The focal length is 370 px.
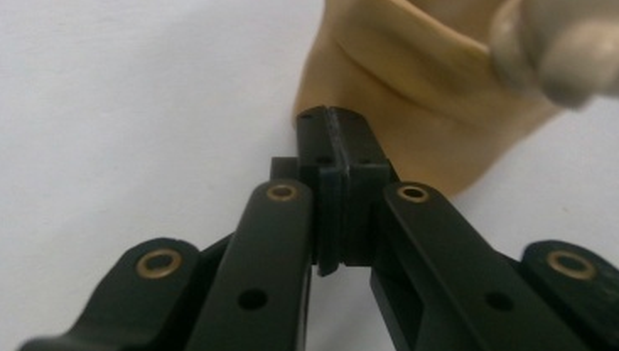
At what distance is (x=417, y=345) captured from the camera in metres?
0.07

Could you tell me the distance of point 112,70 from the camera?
5.54 inches

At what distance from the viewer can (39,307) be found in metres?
0.11

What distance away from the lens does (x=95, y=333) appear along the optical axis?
50 mm

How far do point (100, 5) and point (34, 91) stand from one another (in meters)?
0.04

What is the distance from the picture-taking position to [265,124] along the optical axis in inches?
5.45

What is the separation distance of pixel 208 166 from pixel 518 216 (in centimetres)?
11.5

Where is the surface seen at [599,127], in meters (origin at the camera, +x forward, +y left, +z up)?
(0.150, -0.118, 0.020)

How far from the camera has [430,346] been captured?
2.48 inches

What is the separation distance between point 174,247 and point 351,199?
0.135ft

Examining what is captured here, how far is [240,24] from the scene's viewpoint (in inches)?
5.98

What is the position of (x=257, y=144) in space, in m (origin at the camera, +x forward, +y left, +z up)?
(0.136, 0.019, 0.012)

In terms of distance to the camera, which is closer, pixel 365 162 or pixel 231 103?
pixel 365 162

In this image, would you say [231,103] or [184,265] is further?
[231,103]

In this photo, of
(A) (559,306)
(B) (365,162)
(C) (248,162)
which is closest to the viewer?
(A) (559,306)

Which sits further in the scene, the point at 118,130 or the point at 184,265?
the point at 118,130

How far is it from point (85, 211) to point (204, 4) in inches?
3.79

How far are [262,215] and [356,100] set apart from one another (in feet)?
0.18

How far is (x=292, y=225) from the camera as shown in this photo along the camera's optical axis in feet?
0.23

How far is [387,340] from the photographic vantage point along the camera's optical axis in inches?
4.65

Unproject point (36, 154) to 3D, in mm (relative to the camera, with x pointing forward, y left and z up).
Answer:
(127, 97, 8)

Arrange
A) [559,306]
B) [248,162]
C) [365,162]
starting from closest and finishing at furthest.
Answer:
[559,306]
[365,162]
[248,162]

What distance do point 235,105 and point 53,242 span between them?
0.254ft
